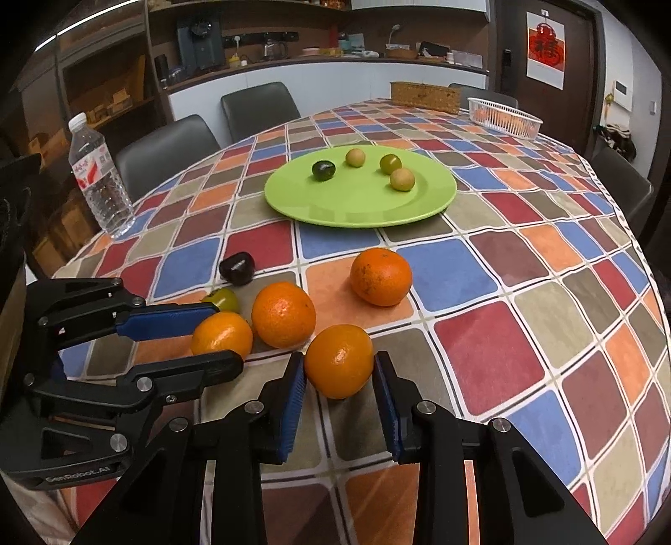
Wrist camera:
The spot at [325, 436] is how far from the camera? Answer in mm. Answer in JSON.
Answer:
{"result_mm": 121}
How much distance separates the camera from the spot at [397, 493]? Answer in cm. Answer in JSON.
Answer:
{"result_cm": 9.7}
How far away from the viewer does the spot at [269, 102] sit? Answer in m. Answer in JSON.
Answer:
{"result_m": 0.927}
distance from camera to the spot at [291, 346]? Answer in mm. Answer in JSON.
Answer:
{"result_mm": 143}
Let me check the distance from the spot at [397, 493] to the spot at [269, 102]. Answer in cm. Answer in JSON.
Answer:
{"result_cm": 131.1}
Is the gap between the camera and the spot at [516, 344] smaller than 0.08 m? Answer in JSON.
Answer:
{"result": false}
